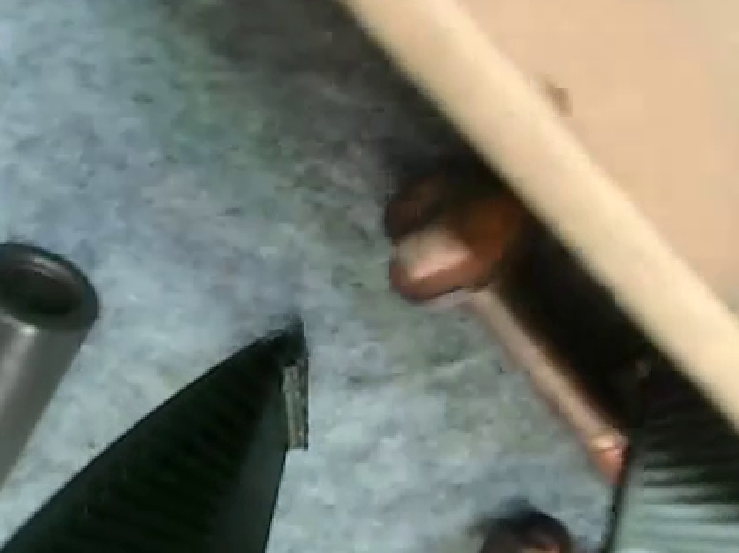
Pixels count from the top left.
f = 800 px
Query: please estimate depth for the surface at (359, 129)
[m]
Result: Approximately 0.105m.
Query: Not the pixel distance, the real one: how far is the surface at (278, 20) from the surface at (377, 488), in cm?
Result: approx 7.7cm
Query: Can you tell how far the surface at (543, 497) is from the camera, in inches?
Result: Estimated at 5.4in.
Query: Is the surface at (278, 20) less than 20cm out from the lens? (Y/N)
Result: Y
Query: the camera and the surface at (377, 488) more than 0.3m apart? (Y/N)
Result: N
